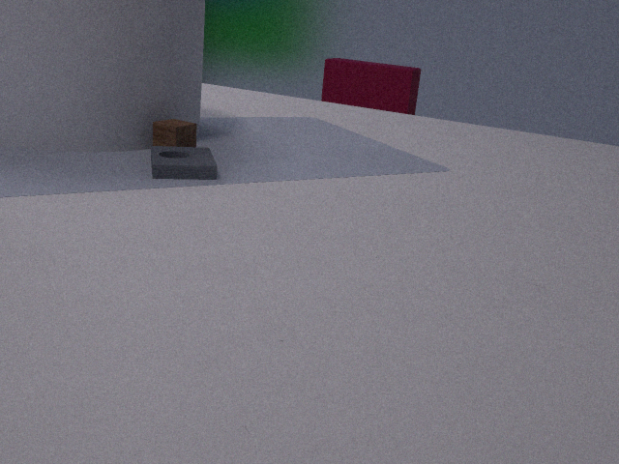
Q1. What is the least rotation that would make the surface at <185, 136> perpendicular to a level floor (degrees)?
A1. 0

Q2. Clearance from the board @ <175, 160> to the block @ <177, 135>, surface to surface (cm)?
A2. 0.7

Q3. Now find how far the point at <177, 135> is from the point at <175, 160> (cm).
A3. 6.1

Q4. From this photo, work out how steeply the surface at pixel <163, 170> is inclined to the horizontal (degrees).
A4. 90

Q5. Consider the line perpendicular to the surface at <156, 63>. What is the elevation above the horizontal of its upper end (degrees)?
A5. 1

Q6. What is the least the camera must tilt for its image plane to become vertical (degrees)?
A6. 19

